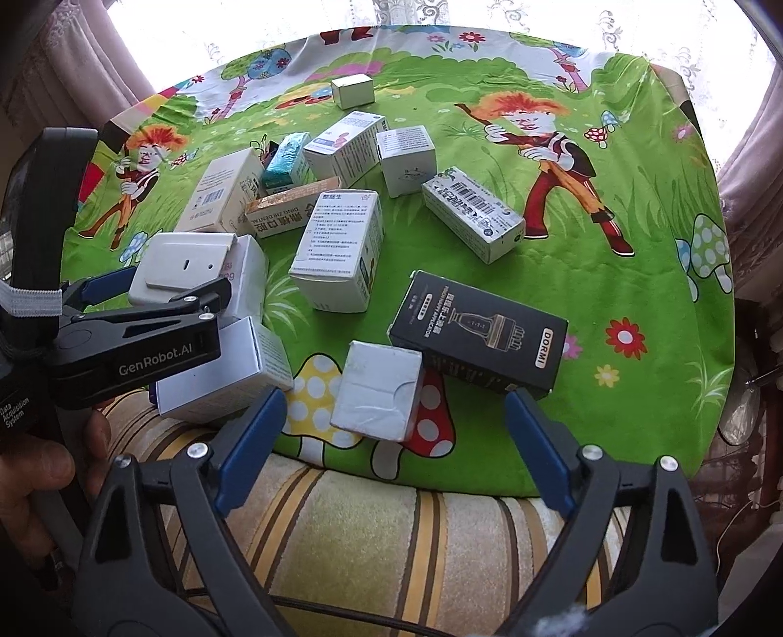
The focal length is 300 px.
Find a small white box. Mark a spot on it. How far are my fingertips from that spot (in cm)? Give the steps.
Where the fingertips would meet: at (399, 387), depth ≈ 12.9 cm
Small white box: at (377, 392), depth ≈ 12.5 cm
Ahead = object depth − fingertip depth = 12.5 − 12.9 = -0.4 cm
Right of the fingertips ≈ -0.9 cm
Down from the fingertips ≈ 0.1 cm
Distance = √(ahead² + right² + down²) = √((-0.4)² + (-0.9)² + 0.1²) = 1.0 cm
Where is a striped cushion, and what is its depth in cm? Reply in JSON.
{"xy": [368, 529], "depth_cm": 10.9}
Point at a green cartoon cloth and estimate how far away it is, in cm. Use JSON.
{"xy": [610, 221], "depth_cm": 19.8}
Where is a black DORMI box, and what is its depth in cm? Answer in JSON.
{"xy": [479, 332], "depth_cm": 13.5}
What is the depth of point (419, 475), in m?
0.144
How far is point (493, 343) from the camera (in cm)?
13.2
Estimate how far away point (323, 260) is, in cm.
16.2
